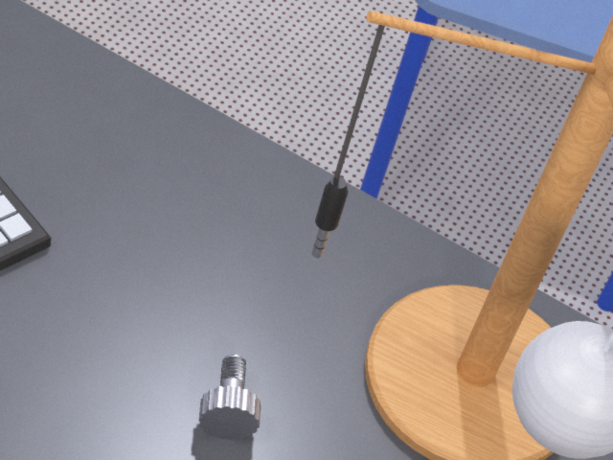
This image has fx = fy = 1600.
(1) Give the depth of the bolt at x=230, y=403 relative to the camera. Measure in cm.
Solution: Somewhere near 98.8cm.
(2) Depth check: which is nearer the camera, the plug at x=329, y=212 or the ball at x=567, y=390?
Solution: It looks like the ball is nearer.
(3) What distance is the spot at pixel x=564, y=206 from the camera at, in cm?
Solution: 91.8cm.
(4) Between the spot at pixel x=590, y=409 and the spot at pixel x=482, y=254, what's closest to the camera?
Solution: The spot at pixel x=590, y=409 is closer to the camera.
